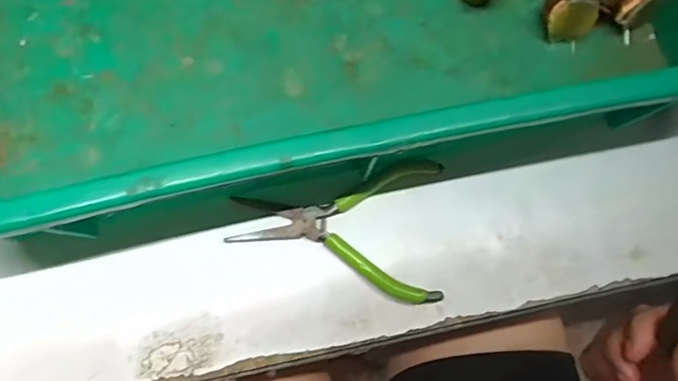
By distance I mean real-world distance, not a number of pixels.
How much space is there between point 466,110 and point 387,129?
1.48 inches

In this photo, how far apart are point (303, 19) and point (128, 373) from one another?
0.746 feet

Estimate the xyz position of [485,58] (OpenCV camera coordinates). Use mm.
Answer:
(92, -83, 325)

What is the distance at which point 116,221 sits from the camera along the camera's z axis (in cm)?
28.0

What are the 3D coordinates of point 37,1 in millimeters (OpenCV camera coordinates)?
(-185, -117, 319)

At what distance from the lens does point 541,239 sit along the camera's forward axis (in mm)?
292

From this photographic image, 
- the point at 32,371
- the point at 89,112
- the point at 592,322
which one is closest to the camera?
the point at 32,371

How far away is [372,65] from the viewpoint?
312 millimetres

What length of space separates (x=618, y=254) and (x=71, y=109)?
32.7cm

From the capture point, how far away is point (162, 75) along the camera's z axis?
12.21 inches

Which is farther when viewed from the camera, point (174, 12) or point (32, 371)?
point (174, 12)

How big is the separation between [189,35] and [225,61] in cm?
2.8

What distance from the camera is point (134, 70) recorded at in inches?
12.21

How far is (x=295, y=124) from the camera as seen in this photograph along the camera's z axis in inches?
11.81

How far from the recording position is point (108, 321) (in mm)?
277

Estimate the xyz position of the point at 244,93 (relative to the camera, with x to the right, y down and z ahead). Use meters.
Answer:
(-0.056, -0.058, 0.308)

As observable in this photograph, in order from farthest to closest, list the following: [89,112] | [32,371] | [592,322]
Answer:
[592,322] → [89,112] → [32,371]

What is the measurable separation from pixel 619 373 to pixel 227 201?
236 millimetres

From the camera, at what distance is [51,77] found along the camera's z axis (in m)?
0.307

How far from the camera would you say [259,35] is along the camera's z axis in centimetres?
31.8

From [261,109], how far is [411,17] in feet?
0.365

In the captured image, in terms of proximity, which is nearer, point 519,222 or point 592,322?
point 519,222

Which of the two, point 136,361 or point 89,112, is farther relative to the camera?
point 89,112
